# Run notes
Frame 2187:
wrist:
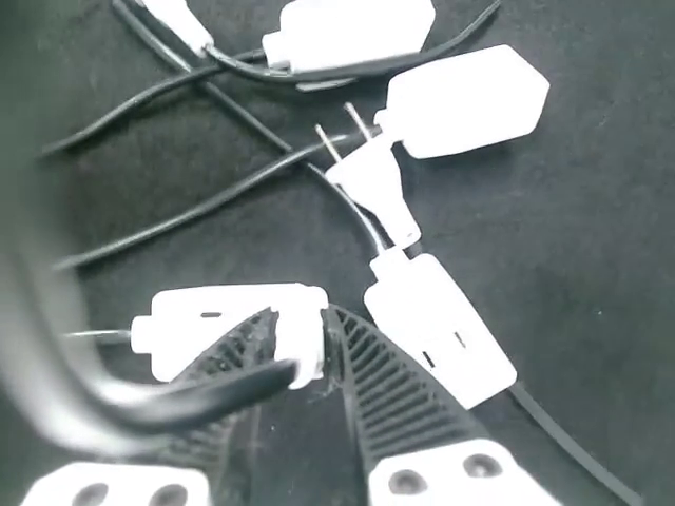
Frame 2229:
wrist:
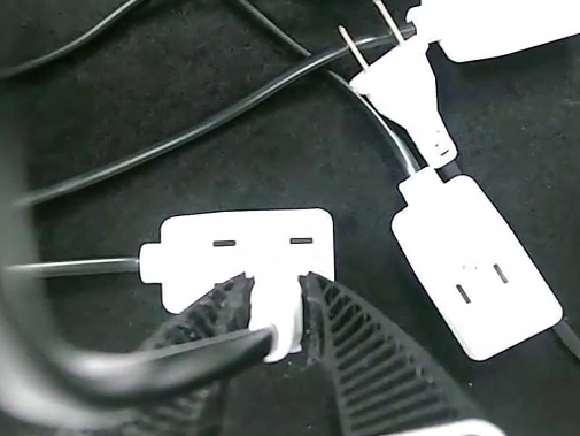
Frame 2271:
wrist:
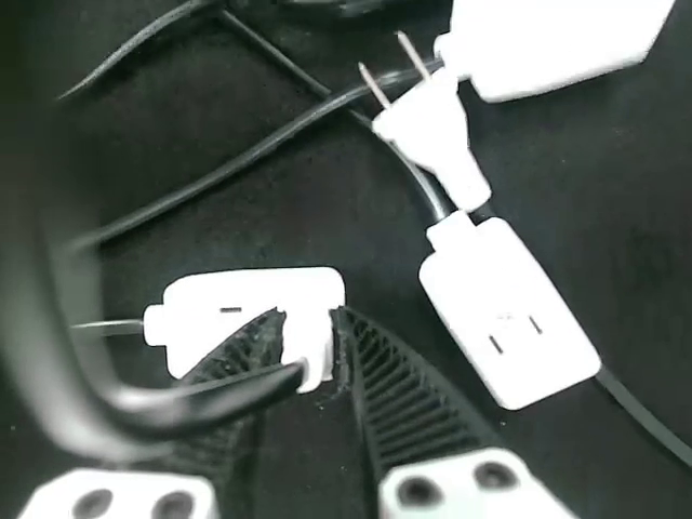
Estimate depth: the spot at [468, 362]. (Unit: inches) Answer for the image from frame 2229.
about 6.8 in
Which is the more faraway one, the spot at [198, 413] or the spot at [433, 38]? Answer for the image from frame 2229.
the spot at [433, 38]
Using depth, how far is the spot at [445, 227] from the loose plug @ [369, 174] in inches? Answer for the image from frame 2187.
about 1.5 in
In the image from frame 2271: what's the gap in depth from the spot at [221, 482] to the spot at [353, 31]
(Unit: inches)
about 2.6 in
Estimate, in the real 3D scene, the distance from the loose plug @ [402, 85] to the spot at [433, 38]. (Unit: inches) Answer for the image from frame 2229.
about 0.7 in
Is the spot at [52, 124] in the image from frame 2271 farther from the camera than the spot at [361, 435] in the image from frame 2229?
yes
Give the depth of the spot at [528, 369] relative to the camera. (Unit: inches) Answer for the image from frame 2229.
about 6.8 in
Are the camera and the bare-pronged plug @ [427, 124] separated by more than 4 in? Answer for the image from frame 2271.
yes
